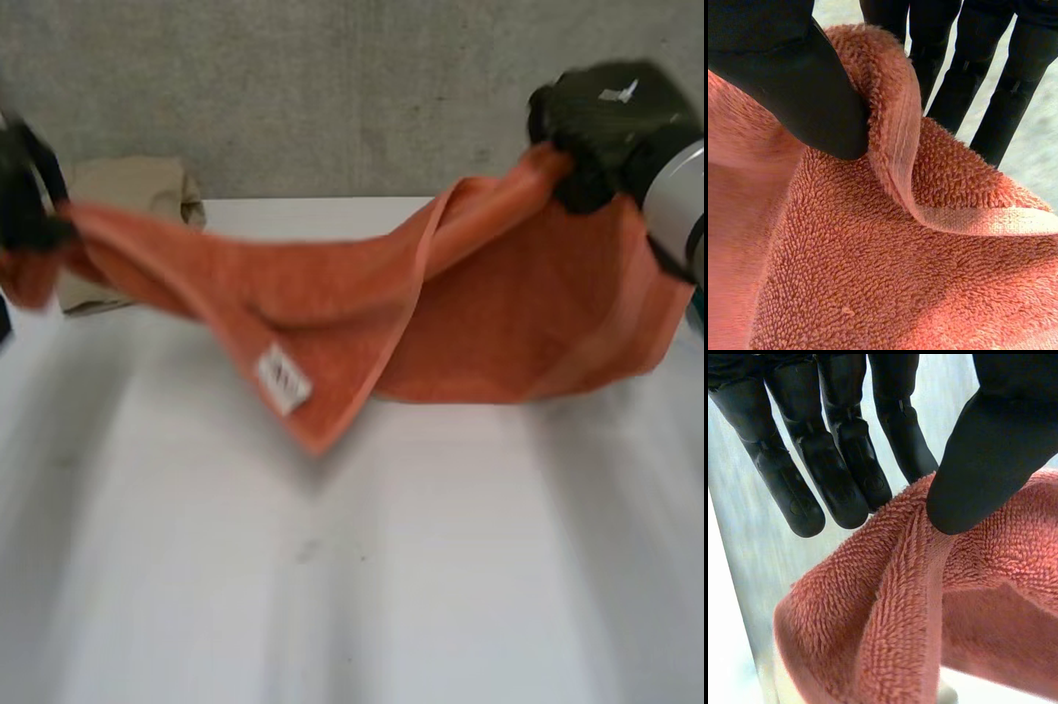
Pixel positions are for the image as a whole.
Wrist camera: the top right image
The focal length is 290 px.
Input: depth from camera for the spot at pixel (1002, 56)
Output: approx. 55.5 cm
Input: Range to the spot at pixel (1007, 170)?
Output: approx. 55.4 cm
Input: Find the depth of the spot at pixel (1031, 126).
Output: approx. 53.5 cm
